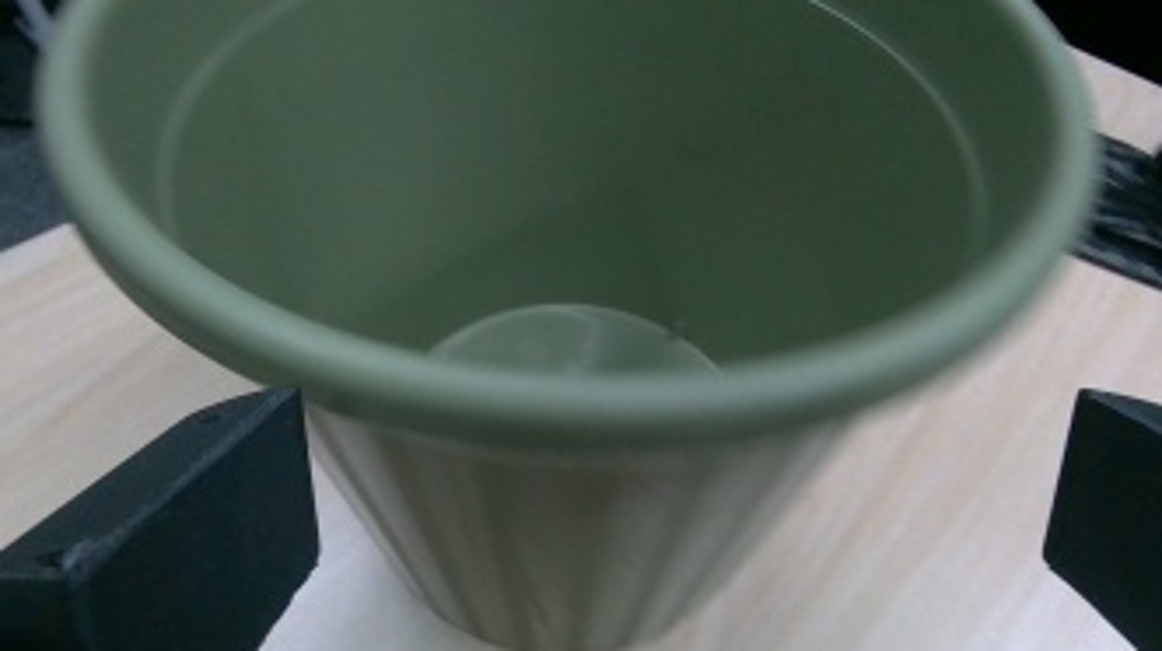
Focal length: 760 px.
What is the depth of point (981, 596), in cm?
30.2
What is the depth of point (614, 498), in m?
0.15
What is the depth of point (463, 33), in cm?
25.8
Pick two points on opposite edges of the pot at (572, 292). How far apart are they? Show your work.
Physical span ≈ 16.1 cm
Edges: (134, 297), (1030, 297)
Span in the image = 1030 − 134 = 896 px
